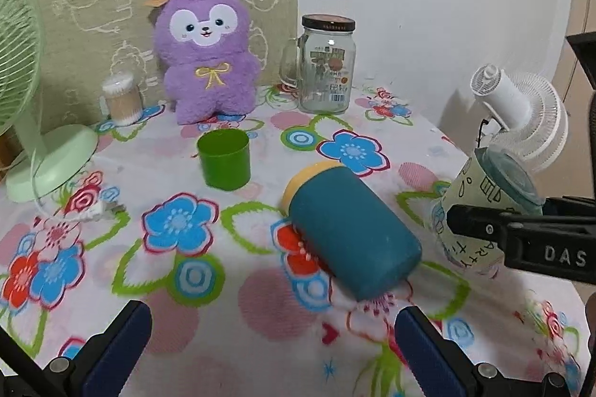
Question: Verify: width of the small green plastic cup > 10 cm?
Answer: No

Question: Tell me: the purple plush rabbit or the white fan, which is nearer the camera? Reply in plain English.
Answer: The nearer one is the purple plush rabbit.

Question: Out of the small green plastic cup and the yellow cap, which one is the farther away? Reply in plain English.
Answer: The small green plastic cup is farther.

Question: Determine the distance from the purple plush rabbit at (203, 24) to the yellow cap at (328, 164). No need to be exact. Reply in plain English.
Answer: Roughly 26 cm.

